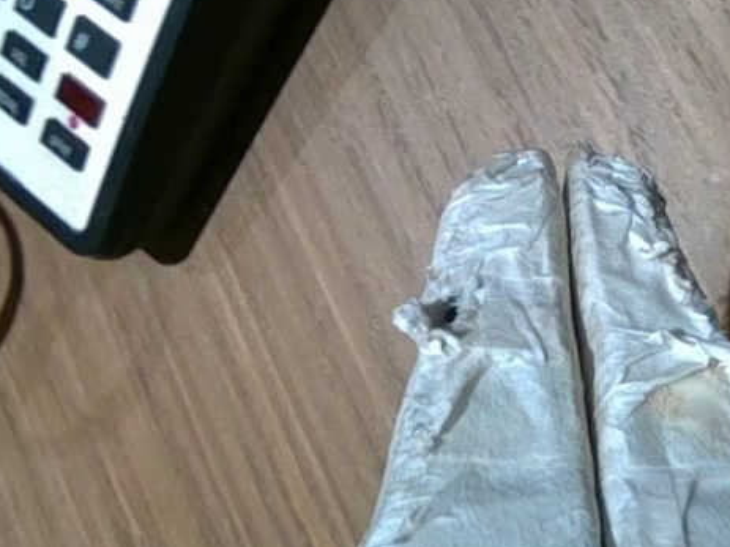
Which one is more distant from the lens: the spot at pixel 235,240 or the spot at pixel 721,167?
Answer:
the spot at pixel 235,240
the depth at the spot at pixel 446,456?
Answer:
7.9 centimetres
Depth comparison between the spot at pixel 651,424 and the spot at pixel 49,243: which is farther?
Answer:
the spot at pixel 49,243
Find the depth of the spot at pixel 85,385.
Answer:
31.0 centimetres
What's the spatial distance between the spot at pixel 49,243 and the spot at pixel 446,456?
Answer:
25.7 centimetres
